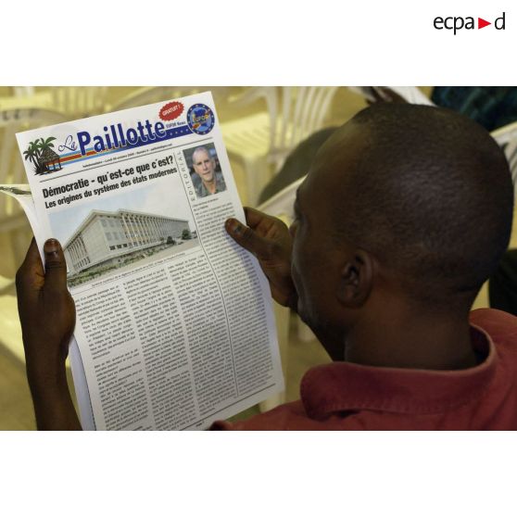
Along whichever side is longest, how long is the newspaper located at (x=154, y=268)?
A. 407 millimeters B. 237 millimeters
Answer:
A
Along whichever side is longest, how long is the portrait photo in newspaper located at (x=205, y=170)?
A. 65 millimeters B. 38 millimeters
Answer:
A
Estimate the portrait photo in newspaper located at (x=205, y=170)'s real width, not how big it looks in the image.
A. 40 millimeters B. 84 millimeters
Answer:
A
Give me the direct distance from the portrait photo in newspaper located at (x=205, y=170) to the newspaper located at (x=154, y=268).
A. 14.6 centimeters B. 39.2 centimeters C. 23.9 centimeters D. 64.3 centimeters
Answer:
A
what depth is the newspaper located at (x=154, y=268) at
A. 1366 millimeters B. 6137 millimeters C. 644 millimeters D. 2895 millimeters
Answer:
A
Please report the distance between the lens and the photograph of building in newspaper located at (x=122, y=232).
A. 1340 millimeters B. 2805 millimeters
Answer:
A
